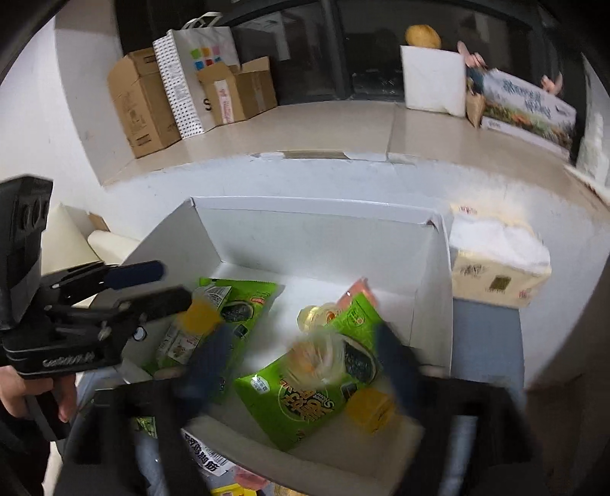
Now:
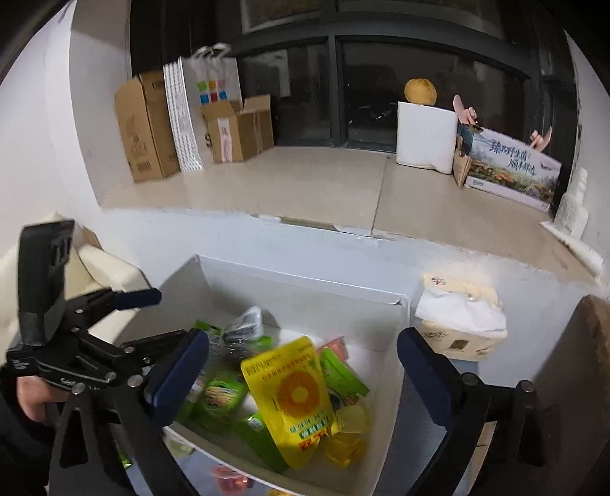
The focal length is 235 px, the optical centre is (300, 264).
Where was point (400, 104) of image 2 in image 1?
[404, 48]
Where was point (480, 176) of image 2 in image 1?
[495, 117]
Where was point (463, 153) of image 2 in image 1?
[475, 93]
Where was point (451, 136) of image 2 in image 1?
[461, 78]
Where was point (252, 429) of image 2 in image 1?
[256, 391]
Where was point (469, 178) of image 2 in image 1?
[485, 119]
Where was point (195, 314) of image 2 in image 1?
[196, 270]
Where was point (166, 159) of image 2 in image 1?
[165, 129]
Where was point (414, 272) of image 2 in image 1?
[440, 203]
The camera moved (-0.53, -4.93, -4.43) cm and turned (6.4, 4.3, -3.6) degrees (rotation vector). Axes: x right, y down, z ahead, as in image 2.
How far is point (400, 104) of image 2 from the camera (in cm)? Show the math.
Match in image 1: (404, 48)
Lens distortion: too large to triangulate
Depth by eye ~ 44.9 cm
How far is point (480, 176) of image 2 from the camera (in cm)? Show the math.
Match in image 1: (495, 117)
Lens distortion: too large to triangulate
Depth by eye ~ 41.4 cm
